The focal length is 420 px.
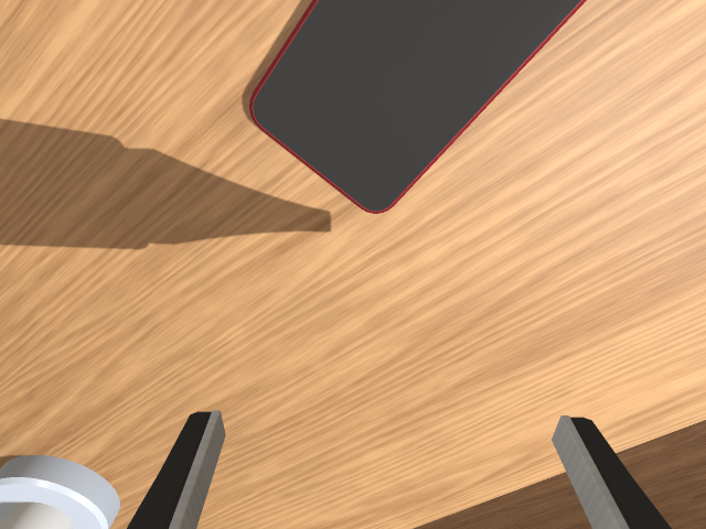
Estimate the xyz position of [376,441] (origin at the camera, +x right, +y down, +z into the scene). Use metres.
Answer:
(0.016, 0.117, 0.275)

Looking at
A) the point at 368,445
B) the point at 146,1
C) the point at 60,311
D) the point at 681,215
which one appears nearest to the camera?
the point at 146,1

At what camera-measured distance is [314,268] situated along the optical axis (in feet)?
0.695

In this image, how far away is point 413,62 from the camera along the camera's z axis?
0.156 metres

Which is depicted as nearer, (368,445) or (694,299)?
(694,299)

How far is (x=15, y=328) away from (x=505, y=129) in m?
0.282

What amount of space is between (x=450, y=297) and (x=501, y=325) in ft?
0.112

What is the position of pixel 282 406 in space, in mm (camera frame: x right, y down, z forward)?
(-44, 89, 262)

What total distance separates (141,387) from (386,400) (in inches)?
6.00

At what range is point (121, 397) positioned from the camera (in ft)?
0.868

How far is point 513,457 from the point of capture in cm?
27.7

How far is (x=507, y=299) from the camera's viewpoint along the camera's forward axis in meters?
0.216

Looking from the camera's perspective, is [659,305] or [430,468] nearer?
[659,305]

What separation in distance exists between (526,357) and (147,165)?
0.719 ft

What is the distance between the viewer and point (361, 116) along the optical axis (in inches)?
6.56

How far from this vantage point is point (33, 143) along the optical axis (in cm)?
18.6

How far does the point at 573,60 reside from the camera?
0.528 feet
